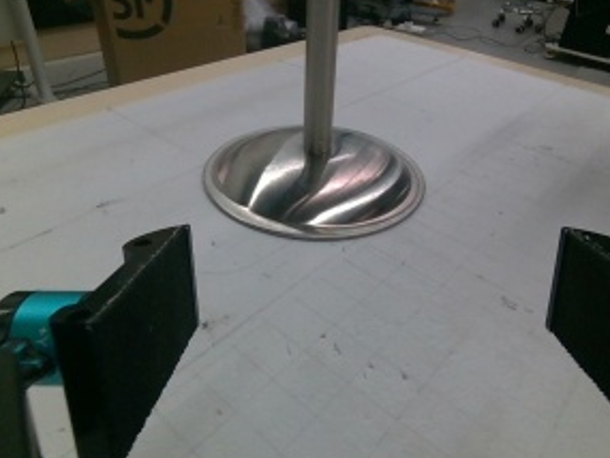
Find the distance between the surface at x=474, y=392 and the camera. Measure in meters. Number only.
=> 0.186
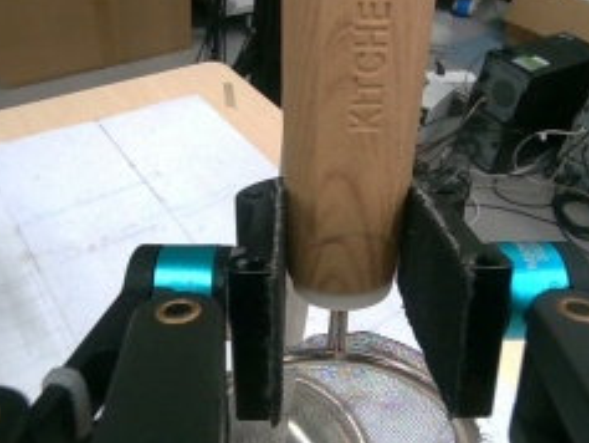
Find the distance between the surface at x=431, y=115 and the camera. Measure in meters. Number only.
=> 1.766
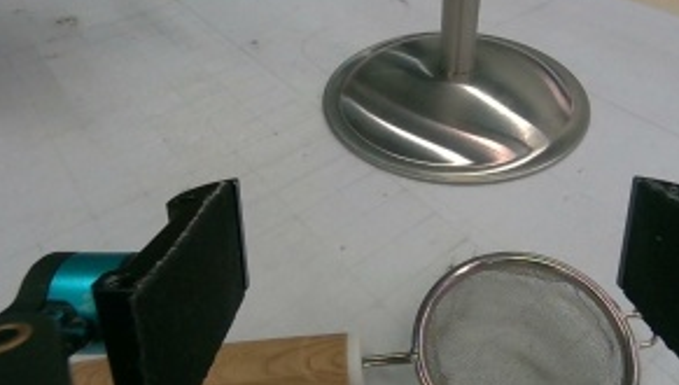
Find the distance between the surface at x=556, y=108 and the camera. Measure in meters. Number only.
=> 0.260
